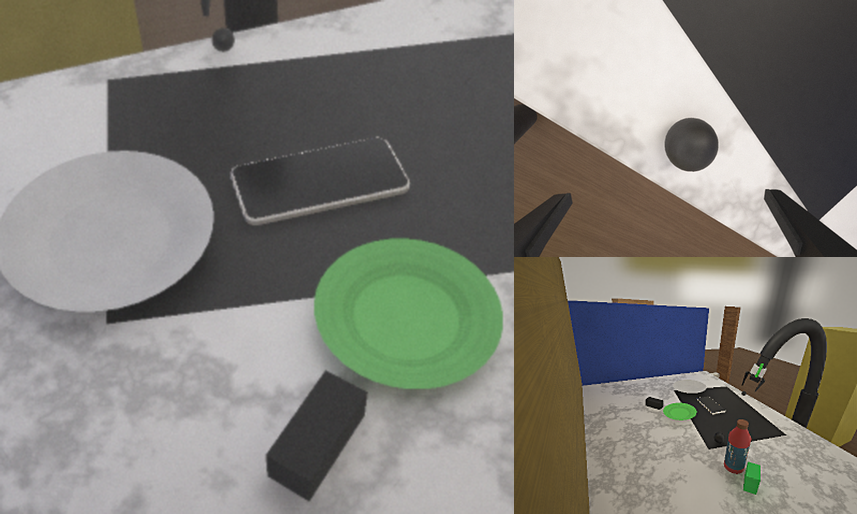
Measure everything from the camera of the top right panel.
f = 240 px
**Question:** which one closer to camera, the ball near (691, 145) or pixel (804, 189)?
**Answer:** the ball near (691, 145)

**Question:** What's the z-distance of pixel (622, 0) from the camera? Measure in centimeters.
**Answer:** approx. 9.9 centimeters

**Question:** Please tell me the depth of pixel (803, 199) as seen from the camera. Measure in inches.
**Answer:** approx. 6.7 inches

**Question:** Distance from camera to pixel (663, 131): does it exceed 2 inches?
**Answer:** yes

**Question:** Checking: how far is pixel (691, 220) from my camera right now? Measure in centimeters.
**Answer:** approx. 128.7 centimeters

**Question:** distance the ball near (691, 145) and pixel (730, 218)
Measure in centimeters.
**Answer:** approx. 8.0 centimeters

